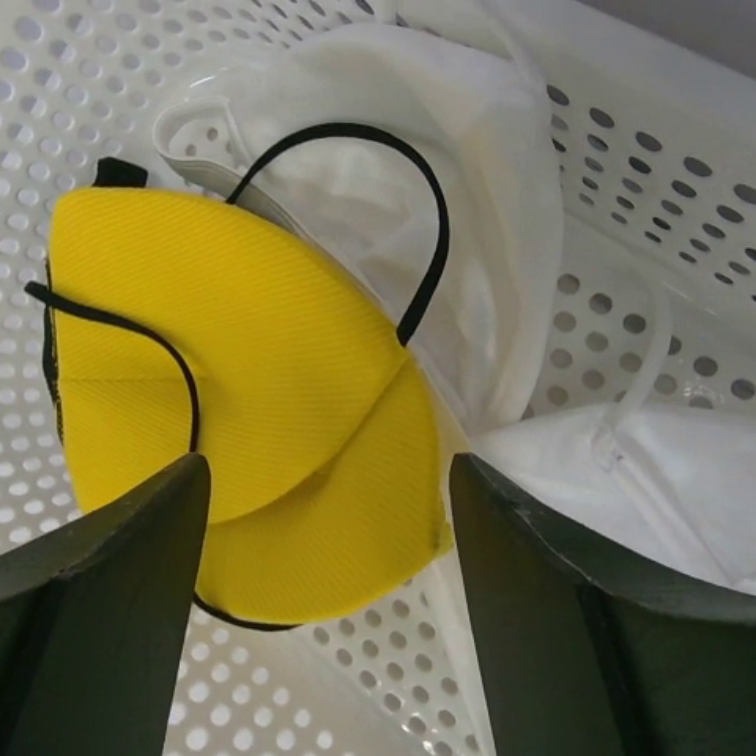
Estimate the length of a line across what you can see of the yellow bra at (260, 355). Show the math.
Physical span ≈ 13.4 cm
Opposite edges: (226, 202), (320, 618)
Span in the image = √((320 - 226)² + (618 - 202)²) = 426 px
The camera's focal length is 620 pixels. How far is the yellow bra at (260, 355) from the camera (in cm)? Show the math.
Distance from the camera = focal length · physical span / span in the image = 620 · 13.4 / 426 = 19.5 cm
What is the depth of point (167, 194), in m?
0.207
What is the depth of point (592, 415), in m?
0.177
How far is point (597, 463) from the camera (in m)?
0.177
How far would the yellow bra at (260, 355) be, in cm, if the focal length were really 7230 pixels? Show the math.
Distance from the camera = focal length · physical span / span in the image = 7230 · 13.4 / 426 = 227.4 cm
